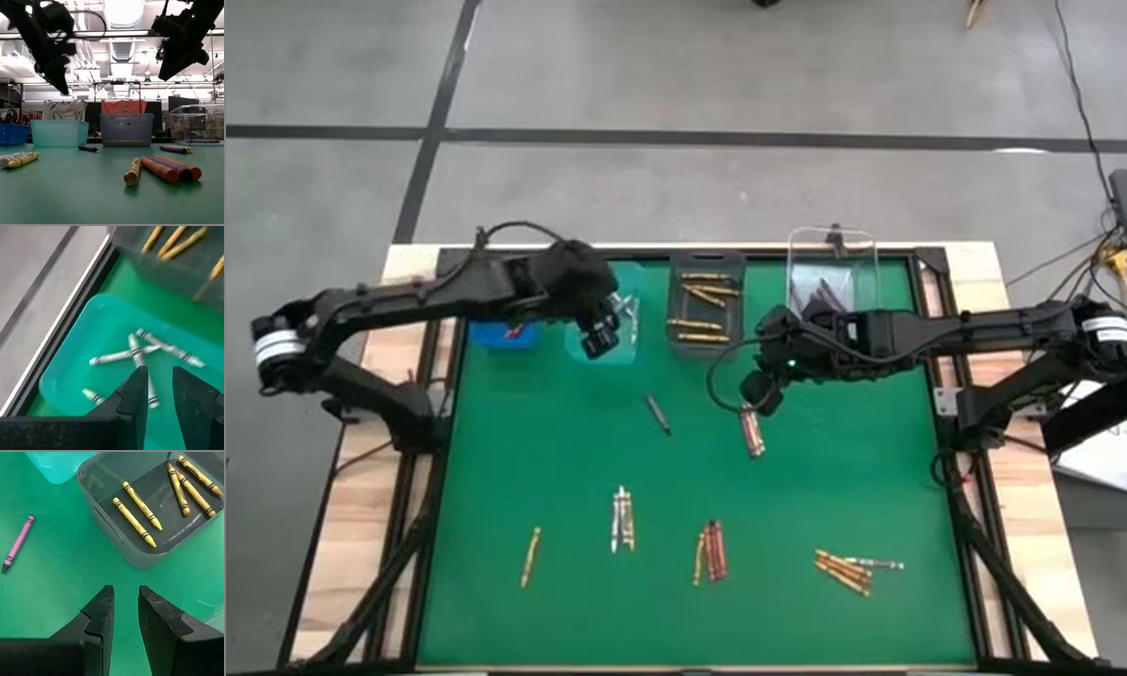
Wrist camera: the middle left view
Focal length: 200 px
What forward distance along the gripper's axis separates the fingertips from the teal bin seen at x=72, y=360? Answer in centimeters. 12.9 cm.
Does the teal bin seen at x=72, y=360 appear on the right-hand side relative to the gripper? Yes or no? No.
